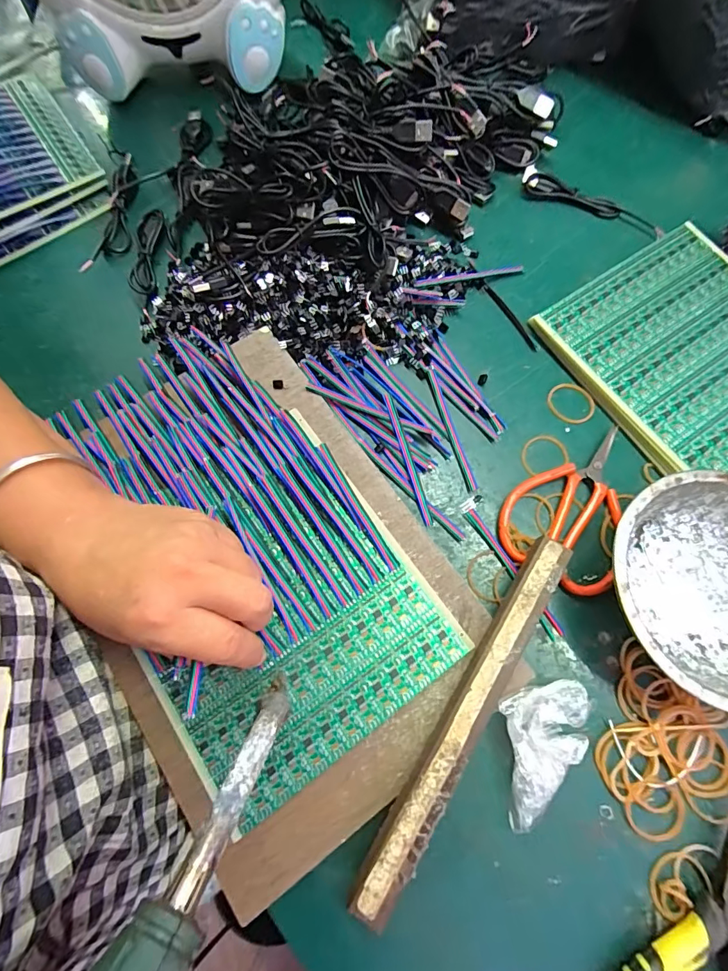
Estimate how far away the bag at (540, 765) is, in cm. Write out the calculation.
Endpoints: (518, 691), (531, 829)
Actual span ≈ 7.5 cm
Span in the image = √((531 - 518)² + (829 - 691)²) = 139 px
Focal length ≈ 440 px
Depth = focal length × actual span / span in the image = 440 × 7.5 / 139 = 23.7 cm
